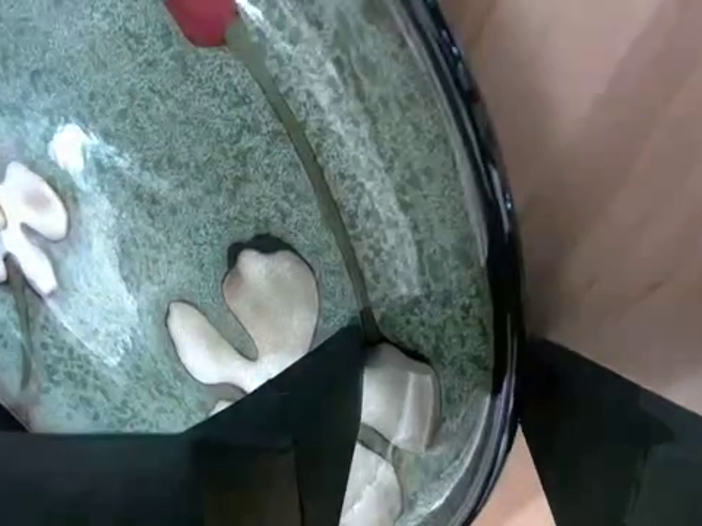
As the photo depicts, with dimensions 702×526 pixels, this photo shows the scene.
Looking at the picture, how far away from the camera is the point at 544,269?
77 millimetres

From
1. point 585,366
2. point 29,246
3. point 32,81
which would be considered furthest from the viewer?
point 29,246

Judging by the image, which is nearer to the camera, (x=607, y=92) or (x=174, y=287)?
(x=607, y=92)

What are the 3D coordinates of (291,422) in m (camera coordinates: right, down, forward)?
(-0.007, 0.021, 0.062)

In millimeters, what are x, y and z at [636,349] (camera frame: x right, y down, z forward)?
(48, 14, 74)

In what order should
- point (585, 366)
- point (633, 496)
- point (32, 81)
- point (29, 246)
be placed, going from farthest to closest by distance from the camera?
1. point (29, 246)
2. point (32, 81)
3. point (585, 366)
4. point (633, 496)

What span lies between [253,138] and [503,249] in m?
0.053

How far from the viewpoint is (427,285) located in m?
0.089

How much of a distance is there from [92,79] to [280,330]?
6.9 cm

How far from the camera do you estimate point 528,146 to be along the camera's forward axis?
0.069 m

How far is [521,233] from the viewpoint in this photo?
0.076 m

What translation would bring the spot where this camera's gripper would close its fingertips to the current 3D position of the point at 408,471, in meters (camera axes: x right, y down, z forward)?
(-0.007, 0.029, 0.004)

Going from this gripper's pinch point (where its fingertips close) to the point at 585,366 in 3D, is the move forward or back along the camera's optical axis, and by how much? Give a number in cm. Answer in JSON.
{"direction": "back", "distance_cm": 3.0}

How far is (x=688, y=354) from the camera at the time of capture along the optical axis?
0.228 feet

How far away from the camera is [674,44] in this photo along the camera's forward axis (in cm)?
5.5

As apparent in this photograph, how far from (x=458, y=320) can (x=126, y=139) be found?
84mm

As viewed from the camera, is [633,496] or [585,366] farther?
[585,366]

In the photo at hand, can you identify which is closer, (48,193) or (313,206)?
(313,206)

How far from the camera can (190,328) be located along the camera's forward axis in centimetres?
12.9

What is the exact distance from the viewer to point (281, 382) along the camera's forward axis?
2.94 inches

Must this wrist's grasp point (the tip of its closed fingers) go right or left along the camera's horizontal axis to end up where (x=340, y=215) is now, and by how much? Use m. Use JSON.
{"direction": "left", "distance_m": 0.023}

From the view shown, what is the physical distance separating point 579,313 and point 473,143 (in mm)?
34

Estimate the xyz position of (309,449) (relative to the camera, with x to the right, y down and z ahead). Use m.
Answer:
(-0.005, 0.025, 0.063)

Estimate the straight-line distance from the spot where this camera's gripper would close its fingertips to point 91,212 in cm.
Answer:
9.7

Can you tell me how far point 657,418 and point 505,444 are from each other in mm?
41

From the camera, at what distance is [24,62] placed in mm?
118

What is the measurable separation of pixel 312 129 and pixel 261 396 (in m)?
0.048
